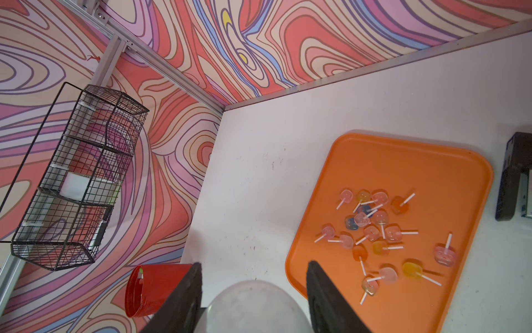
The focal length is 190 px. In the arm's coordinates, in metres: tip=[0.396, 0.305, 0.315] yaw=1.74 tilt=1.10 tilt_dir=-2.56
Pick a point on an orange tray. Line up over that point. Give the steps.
Orange tray: at (447, 174)
Going straight down, the gripper lands at: (259, 272)
Gap right in the image ≈ 0.135 m
Gap up in the image ≈ 0.127 m
Image right, in the arm's axes = (cos(yaw), sin(yaw)) = (cos(1.74), sin(1.74)) = (-0.168, 0.986)
Image up, in the arm's axes = (-sin(yaw), cos(yaw)) = (-0.986, -0.168)
Move = gap right × image right + gap up × image up = 0.135 × (-0.168, 0.986) + 0.127 × (-0.986, -0.168) = (-0.148, 0.112) m
Target = tip + move = (0.396, 0.305) + (-0.148, 0.112) = (0.248, 0.417) m
Length of the move = √((-0.148)² + 0.112²) = 0.186 m
Lined up before moving (within 0.02 m)? 0.186 ≥ 0.02, so no
